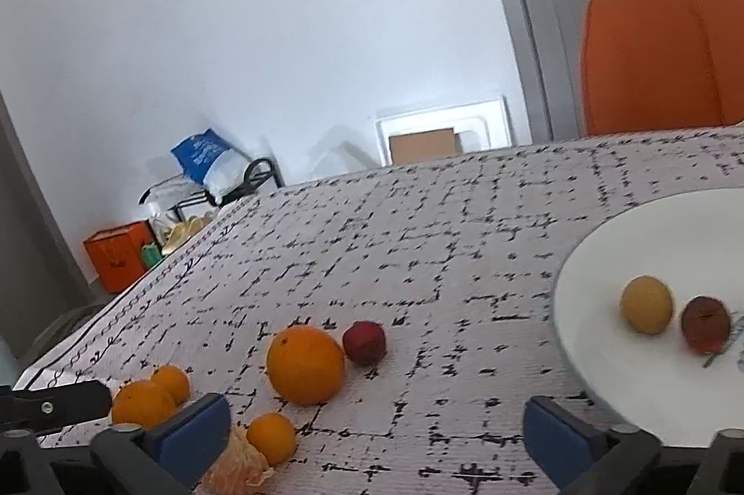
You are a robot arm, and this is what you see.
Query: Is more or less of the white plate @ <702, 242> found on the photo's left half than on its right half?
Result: Less.
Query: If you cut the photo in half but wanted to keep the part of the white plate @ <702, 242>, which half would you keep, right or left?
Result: Right.
